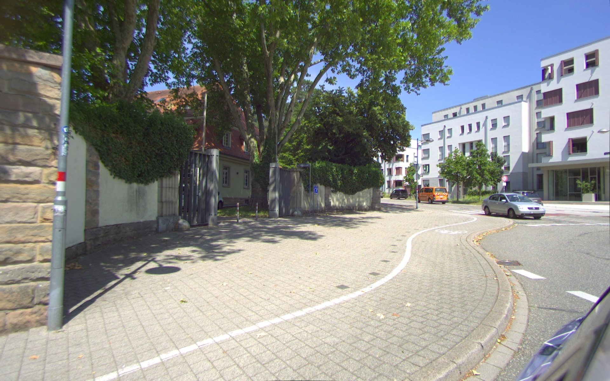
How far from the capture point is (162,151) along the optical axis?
9730 millimetres

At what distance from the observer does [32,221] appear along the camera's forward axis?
335cm

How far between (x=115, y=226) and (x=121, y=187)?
3.44 ft

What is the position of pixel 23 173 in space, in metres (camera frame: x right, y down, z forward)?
(-2.88, -0.13, 3.27)

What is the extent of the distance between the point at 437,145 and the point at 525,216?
41566mm

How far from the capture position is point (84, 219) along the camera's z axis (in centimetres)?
673

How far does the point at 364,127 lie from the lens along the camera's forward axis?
99.2 ft

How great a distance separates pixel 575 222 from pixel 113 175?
62.7ft

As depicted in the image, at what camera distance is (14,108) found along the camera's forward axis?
3.27 meters

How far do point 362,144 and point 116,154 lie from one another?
21387 mm

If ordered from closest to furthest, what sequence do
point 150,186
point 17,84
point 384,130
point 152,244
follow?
point 17,84, point 152,244, point 150,186, point 384,130

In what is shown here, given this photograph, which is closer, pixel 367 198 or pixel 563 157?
pixel 367 198

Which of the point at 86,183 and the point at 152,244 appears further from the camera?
the point at 152,244

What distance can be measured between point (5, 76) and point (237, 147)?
1187 inches

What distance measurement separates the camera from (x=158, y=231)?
9820 millimetres

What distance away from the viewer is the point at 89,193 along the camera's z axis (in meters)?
6.91

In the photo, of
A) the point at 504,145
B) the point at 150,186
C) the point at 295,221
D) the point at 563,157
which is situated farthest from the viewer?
the point at 504,145

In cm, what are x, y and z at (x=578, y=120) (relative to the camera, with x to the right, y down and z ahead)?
(3022, -700, 3436)

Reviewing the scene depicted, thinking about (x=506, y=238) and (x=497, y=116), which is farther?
(x=497, y=116)

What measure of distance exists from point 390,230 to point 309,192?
33.0 ft

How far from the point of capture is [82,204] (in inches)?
262

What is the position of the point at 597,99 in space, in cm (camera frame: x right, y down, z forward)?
(3092, -875, 3289)

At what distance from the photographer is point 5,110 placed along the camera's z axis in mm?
3242
